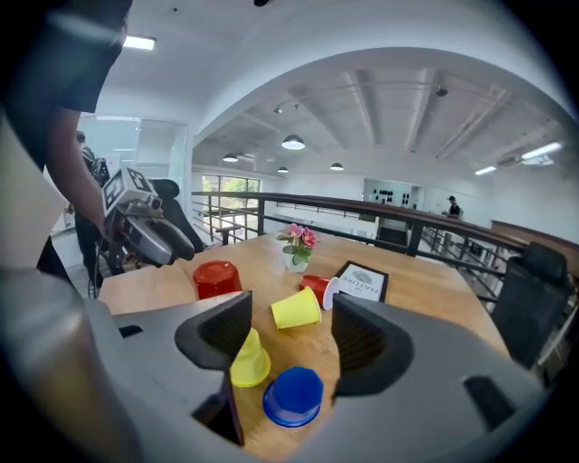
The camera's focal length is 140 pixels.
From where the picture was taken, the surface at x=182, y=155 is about 82 inches away.
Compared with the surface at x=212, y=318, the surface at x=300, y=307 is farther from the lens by 6 inches.
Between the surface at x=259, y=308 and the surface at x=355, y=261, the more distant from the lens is the surface at x=355, y=261.
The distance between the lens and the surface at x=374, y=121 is 115 inches.
